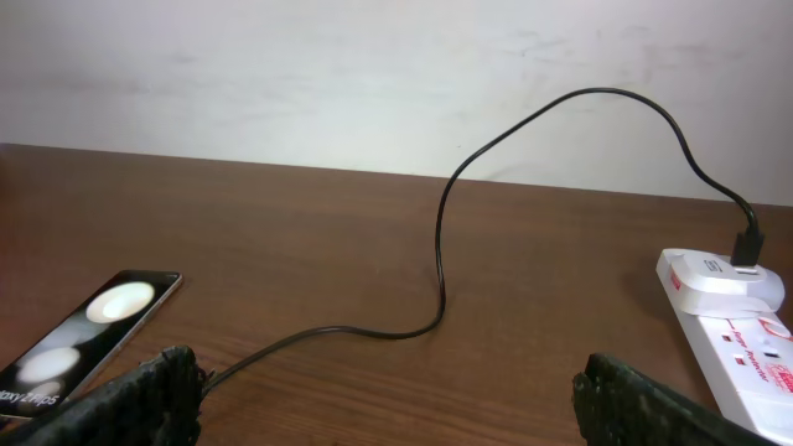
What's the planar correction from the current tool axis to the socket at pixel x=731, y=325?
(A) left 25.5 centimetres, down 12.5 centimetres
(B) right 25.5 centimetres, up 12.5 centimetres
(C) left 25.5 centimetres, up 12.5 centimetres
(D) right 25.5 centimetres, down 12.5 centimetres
D

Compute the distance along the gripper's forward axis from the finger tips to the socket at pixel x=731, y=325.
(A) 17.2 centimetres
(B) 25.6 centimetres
A

